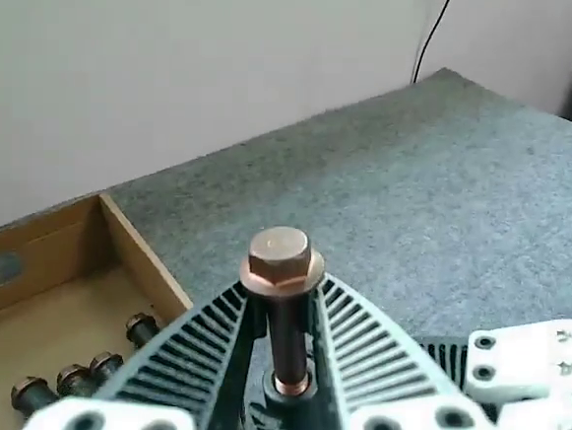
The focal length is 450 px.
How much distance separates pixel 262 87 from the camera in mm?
534

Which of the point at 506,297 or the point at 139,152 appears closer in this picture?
the point at 506,297

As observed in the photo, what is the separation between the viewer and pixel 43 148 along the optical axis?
436mm

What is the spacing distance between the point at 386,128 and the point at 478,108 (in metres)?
0.138

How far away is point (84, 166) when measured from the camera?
1.531 ft

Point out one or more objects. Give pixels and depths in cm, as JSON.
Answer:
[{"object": "copper-coloured bolt", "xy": [283, 257], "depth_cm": 10.8}]

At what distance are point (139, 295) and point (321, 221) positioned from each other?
175mm

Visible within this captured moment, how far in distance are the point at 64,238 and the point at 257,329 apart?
0.299 m

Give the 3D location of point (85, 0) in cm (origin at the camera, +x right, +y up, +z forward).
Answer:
(-17.3, 18.5, 38.5)

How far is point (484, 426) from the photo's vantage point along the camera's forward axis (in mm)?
71

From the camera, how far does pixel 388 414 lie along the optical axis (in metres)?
0.072

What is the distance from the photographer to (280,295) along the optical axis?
10.8 centimetres

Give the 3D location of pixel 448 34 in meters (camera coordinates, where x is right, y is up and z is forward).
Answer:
(0.239, 0.266, 0.656)

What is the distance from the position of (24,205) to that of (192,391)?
1.462 ft

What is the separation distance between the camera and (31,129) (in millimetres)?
422

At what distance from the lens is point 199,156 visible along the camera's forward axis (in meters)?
0.537

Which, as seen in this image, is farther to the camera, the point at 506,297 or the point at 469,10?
the point at 469,10
